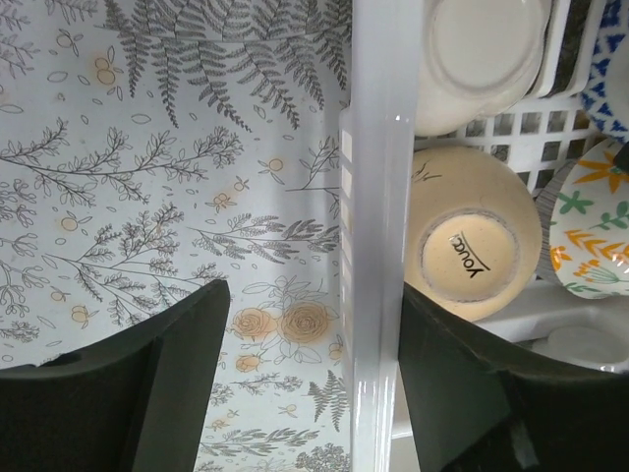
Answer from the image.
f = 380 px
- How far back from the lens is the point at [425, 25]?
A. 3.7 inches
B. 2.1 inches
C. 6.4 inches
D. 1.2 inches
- C.
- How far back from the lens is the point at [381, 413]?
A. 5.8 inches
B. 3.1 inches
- A.
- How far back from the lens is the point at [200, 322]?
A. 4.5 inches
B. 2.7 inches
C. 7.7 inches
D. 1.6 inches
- A.
